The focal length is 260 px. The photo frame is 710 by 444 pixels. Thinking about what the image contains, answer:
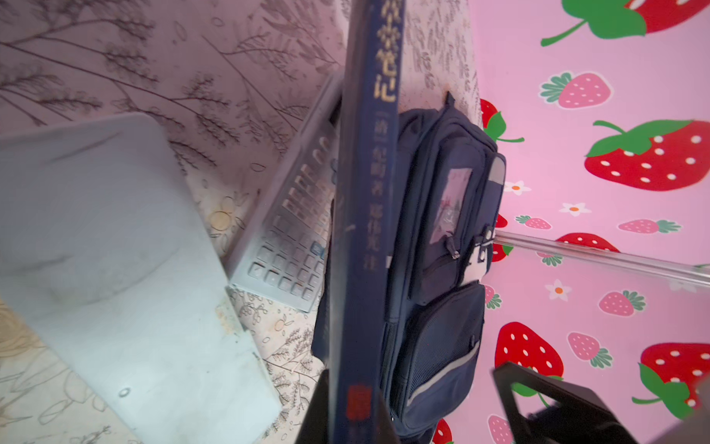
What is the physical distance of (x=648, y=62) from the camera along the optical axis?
384 millimetres

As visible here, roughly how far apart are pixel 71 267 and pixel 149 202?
0.032m

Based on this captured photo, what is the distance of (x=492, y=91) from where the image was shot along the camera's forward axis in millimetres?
506

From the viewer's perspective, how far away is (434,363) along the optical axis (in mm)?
332

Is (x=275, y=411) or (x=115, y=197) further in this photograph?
(x=275, y=411)

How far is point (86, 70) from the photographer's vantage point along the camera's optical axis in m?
0.100

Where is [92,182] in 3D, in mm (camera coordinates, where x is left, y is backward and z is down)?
(93, -89, -13)

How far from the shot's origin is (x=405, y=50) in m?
0.274

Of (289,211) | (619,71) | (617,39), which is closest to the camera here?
(289,211)

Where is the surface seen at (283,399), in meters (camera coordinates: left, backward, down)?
(0.063, -0.219, 0.146)

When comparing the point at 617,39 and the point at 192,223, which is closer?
the point at 192,223

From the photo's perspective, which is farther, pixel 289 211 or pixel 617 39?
pixel 617 39

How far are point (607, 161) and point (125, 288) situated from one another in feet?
2.459

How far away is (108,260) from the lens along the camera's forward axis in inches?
3.74

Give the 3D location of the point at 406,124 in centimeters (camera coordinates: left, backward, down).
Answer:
(-4.8, -24.5, -8.4)

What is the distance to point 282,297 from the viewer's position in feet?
0.579

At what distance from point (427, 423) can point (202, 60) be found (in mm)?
428

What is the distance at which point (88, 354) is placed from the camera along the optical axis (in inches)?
3.71

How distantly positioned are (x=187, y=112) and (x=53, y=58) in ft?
0.145

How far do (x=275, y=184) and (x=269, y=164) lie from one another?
1.5 cm

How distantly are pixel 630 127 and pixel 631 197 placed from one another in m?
0.205

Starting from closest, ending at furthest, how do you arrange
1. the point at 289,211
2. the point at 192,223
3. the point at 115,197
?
the point at 115,197 → the point at 192,223 → the point at 289,211

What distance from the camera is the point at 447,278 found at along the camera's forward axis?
0.329 metres
